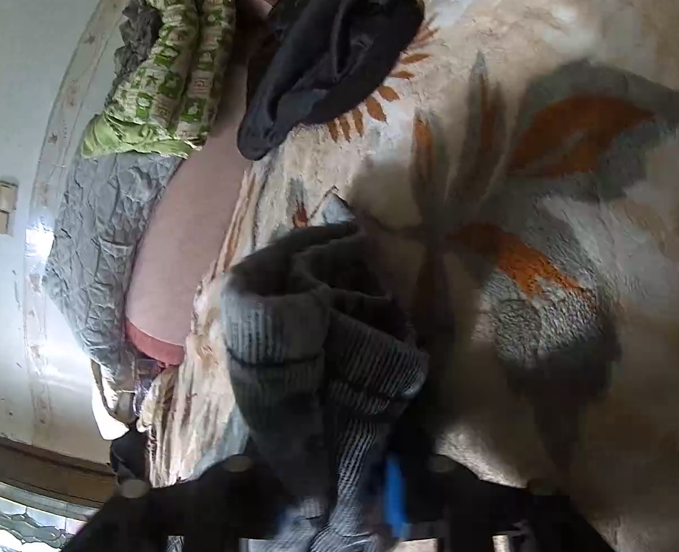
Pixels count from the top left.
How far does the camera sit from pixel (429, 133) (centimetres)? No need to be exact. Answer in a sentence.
Measured from the camera, pixel (429, 133) is 15 centimetres away.
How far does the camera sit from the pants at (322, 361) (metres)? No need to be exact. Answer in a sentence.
The pants at (322, 361) sits 0.08 metres from the camera.
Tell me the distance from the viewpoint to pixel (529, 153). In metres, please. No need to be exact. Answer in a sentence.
The estimated depth of pixel (529, 153) from the camera is 0.10 metres.
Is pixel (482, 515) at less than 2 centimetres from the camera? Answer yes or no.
no
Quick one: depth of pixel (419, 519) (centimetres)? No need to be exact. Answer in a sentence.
In this image, the depth of pixel (419, 519) is roughly 6 centimetres.
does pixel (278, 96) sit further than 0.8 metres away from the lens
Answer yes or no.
no
